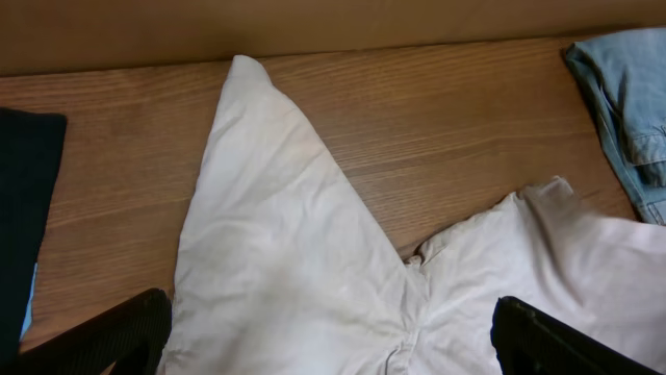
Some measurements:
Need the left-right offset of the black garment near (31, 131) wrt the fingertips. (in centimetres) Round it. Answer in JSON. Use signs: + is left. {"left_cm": 31}
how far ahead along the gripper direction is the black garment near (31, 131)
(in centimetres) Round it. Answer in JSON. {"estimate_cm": 26}
